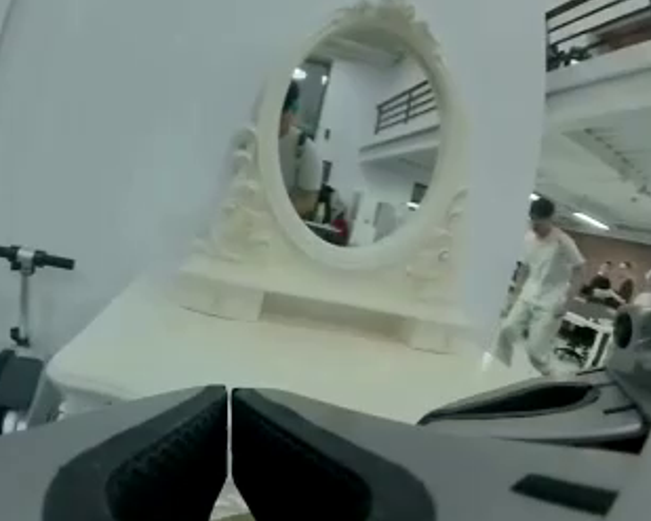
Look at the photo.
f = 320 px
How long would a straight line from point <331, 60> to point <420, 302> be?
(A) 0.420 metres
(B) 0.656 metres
(B)
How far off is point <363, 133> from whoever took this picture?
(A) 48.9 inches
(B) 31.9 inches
(B)
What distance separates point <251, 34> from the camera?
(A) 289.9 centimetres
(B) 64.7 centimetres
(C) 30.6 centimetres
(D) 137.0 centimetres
(B)
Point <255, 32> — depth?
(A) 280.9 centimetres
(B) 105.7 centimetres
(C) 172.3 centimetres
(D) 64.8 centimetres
(D)
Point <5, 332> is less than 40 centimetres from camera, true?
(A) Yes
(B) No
(B)
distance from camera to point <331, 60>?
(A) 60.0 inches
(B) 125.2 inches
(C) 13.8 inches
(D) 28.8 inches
(D)
